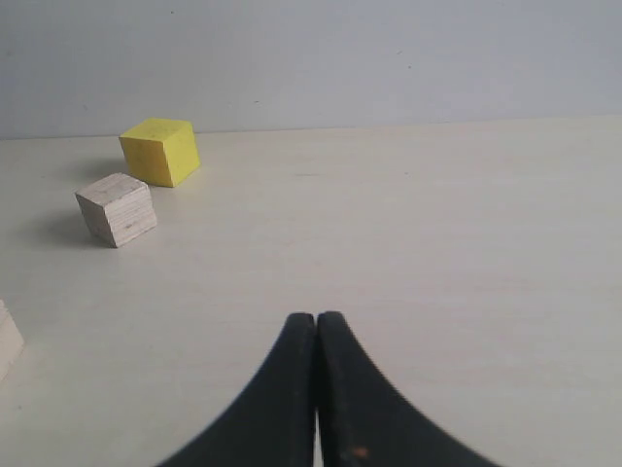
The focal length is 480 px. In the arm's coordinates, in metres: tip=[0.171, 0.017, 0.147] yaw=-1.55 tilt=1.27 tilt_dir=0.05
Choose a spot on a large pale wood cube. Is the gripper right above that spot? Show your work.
Large pale wood cube: at (115, 204)
Where the gripper would land: below the picture
Offset right in the picture ~ -0.192 m
Offset up in the picture ~ 0.293 m
Picture right, in the arm's axes = (cos(yaw), sin(yaw)) = (cos(-1.55), sin(-1.55)) = (0.021, -1.000)
Picture up, in the arm's axes = (-sin(yaw), cos(yaw)) = (1.000, 0.021)
Move = offset right * picture right + offset up * picture up = -0.192 * (0.021, -1.000) + 0.293 * (1.000, 0.021) = (0.289, 0.198) m
New position = tip + move = (0.171, 0.017) + (0.289, 0.198) = (0.460, 0.215) m
Distance to move = sqrt(0.289**2 + 0.198**2) = 0.350 m
Lined up (within 0.02 m)? 0.350 >= 0.02, so no
